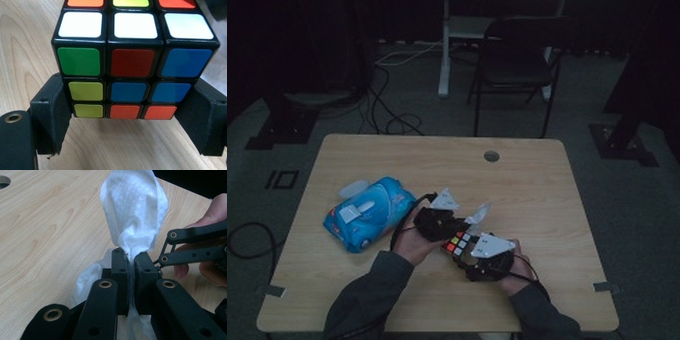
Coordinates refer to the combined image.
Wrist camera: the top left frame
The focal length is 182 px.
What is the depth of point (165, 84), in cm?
7.2
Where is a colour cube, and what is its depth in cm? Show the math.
Pixel: (132, 47)
Endpoints: (52, 45), (215, 49)
Apparent size = √((215 − 52)² + (49 − 45)²) = 163 px
True size ≈ 5.2 cm
Distance = focal length × true size / apparent size = 182 × 5.2 / 163 = 5.8 cm
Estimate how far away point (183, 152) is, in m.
0.145
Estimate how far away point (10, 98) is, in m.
0.145
